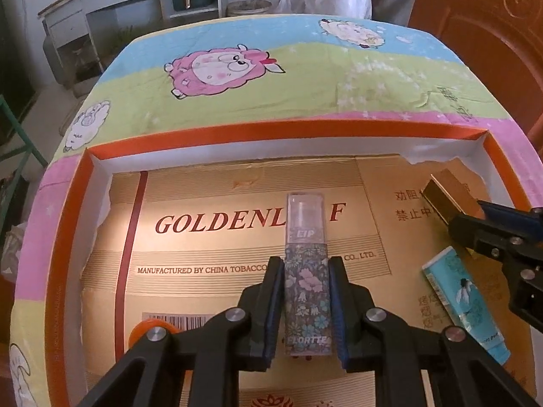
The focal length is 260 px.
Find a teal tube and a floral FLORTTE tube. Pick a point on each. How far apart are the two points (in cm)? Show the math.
Teal tube: pixel (463, 303), depth ≈ 11.2 cm
Floral FLORTTE tube: pixel (305, 270), depth ≈ 10.5 cm
Gap in the image plane ≈ 8.8 cm
Depth gap = 11.2 − 10.5 = 0.7 cm
Distance = √(gap in the image plane² + depth gap²) = √(8.8² + 0.7²) = 8.8 cm
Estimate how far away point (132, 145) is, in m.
0.135
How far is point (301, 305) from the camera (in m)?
0.095
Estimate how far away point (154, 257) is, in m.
0.123
